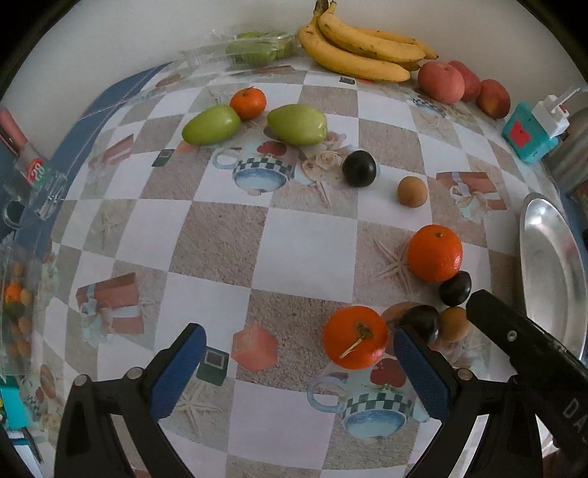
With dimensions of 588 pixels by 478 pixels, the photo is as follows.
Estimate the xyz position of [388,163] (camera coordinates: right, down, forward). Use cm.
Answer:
(8.4, -8.8, 18.2)

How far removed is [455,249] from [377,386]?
0.339ft

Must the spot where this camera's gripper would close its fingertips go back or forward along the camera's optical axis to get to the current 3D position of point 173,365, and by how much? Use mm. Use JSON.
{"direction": "back", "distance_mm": 59}

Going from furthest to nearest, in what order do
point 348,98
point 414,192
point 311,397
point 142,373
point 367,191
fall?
point 348,98 > point 367,191 > point 414,192 > point 311,397 > point 142,373

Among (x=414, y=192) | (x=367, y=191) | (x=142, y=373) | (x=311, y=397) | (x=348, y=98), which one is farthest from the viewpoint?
(x=348, y=98)

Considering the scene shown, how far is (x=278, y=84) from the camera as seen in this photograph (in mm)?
221

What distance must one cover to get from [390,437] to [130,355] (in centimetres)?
20.5

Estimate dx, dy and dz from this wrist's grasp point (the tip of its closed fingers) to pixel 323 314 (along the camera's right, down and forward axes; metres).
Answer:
(0.017, 0.001, 0.012)

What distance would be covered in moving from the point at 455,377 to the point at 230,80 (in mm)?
369

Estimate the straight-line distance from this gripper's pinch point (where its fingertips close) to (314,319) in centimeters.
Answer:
1.6

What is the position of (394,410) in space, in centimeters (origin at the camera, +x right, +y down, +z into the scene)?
(6.7, 10.4, 11.9)

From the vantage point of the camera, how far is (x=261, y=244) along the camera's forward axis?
0.16 metres

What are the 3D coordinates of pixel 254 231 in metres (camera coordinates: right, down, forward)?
(-0.031, -0.020, 0.161)

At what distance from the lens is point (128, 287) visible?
5.83 inches

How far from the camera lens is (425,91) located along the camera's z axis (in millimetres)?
230

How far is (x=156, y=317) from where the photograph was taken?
0.463 ft

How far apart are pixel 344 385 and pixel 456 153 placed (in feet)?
0.85

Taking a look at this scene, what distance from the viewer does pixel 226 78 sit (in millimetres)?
235

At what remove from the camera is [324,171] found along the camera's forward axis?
178 millimetres

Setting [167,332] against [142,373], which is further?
[167,332]

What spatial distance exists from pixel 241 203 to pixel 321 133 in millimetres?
87

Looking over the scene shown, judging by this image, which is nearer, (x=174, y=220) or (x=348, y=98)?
(x=174, y=220)

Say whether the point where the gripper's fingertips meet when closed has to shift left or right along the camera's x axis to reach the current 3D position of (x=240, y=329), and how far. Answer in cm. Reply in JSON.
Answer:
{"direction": "left", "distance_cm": 3.7}

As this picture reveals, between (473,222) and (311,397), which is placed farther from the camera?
(473,222)

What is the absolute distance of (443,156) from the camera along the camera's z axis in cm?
18.6

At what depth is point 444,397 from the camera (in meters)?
0.06

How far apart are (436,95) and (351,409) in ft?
1.26
